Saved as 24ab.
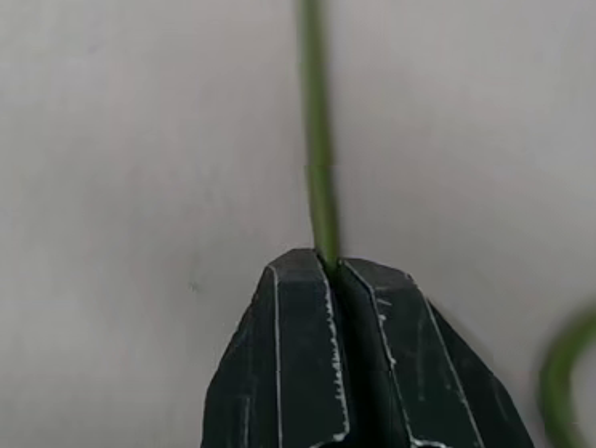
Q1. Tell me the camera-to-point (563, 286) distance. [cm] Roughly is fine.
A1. About 10 cm.

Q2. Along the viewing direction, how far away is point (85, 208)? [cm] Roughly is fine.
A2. That's 11 cm.

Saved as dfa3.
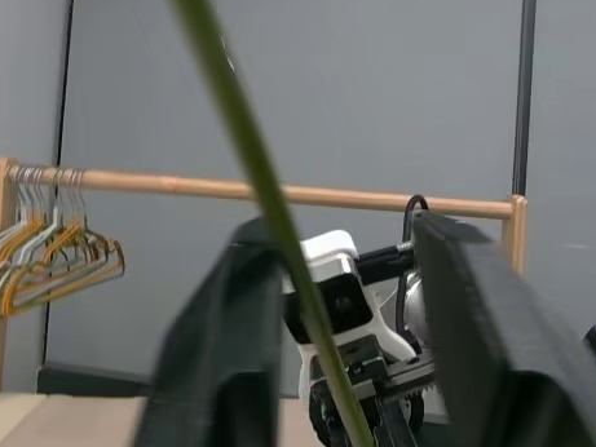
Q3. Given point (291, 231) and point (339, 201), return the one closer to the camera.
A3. Point (291, 231).

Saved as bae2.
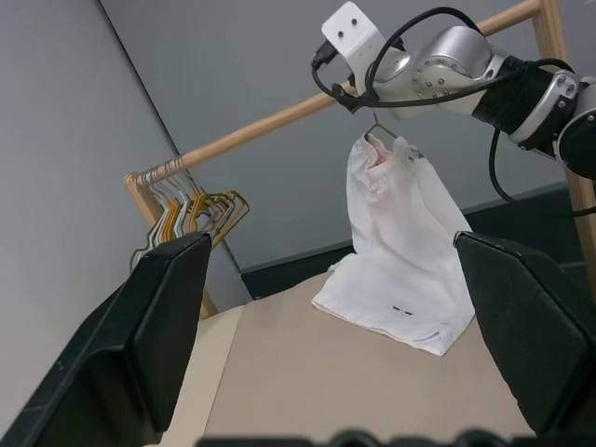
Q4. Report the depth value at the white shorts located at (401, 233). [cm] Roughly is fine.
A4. Maybe 60 cm.

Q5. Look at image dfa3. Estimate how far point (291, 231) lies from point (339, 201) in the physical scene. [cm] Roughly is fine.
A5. Just about 63 cm.

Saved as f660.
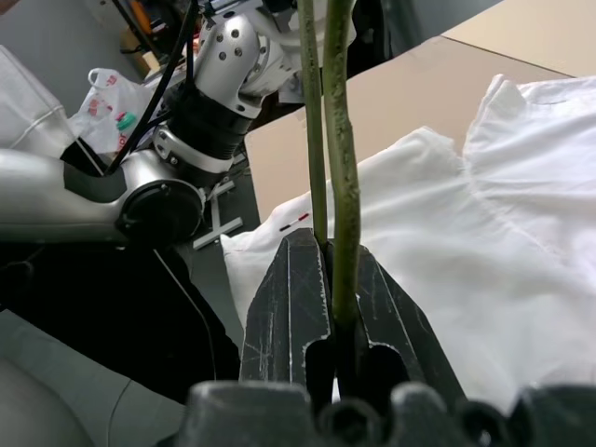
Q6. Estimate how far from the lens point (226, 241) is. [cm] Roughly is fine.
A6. That's 41 cm.

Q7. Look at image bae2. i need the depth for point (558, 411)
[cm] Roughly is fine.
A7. It's roughly 7 cm from the lens.

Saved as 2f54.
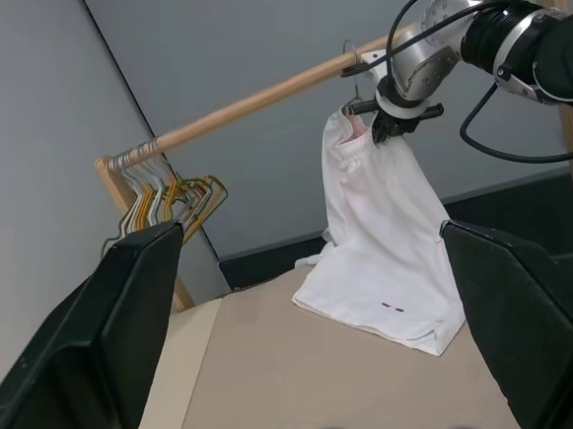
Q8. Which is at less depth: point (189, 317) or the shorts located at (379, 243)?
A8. The shorts located at (379, 243) is in front.

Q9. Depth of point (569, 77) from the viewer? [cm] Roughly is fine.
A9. About 29 cm from the camera.

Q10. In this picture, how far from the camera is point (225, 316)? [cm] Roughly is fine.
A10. That's 66 cm.

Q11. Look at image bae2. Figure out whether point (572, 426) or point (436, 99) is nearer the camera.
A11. Closer: point (572, 426)

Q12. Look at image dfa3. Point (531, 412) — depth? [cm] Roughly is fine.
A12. Point (531, 412) sits about 6 cm away.

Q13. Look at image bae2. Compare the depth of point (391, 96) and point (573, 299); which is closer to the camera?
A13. Point (573, 299) is nearer.

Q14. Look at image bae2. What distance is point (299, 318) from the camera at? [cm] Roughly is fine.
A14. About 61 cm.

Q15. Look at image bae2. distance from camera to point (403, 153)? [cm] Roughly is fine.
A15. Approximately 56 cm.

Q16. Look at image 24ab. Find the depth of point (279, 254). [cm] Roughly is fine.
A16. It's roughly 10 cm from the lens.

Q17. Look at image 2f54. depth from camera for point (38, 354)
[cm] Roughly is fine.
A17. Roughly 6 cm from the viewpoint.

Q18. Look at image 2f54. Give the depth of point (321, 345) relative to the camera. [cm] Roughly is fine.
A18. I'd say 50 cm.

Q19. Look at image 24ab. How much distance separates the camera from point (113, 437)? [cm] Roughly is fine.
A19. About 10 cm from the camera.

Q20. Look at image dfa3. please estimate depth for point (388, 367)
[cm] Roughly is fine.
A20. 27 cm or so.

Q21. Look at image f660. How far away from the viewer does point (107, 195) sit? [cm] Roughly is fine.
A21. That's 27 cm.

